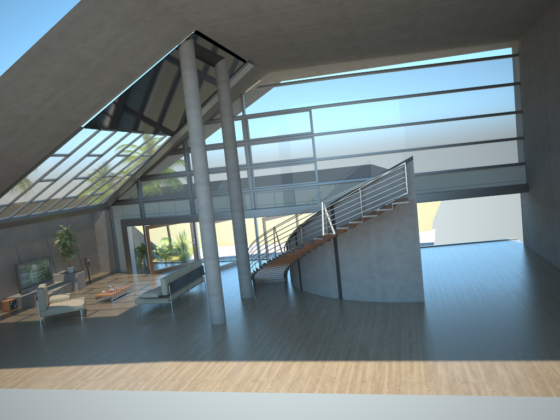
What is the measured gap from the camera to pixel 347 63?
56.4ft

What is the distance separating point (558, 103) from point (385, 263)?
6.32 meters

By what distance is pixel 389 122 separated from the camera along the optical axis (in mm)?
17099

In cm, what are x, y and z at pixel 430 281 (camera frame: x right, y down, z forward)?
(431, 207, 1393)

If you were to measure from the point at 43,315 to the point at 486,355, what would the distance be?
11.5 m

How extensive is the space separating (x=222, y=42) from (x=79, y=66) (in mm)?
4165

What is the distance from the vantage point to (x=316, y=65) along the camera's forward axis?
1692 cm

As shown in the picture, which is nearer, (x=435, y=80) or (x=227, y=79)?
(x=227, y=79)

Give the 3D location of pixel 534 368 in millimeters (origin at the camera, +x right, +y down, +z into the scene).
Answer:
(4139, 2589, 7903)

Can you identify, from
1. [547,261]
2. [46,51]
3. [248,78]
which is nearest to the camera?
[46,51]

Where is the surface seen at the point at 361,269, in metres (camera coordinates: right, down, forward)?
(2.11, 1.54, 12.58)

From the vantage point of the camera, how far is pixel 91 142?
44.3 ft

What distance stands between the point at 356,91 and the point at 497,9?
561 centimetres

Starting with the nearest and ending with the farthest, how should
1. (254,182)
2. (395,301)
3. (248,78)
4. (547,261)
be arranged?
1. (395,301)
2. (547,261)
3. (248,78)
4. (254,182)

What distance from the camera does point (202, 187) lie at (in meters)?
11.8

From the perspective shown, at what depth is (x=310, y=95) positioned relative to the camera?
56.8 feet

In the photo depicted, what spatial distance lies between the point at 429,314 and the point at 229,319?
4868mm

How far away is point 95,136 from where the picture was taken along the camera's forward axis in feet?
43.9

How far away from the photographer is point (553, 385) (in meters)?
7.29

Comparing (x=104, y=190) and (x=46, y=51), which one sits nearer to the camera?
(x=46, y=51)

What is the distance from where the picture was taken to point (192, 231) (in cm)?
2085

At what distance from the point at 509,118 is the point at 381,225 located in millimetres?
7912

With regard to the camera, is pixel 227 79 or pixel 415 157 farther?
pixel 415 157
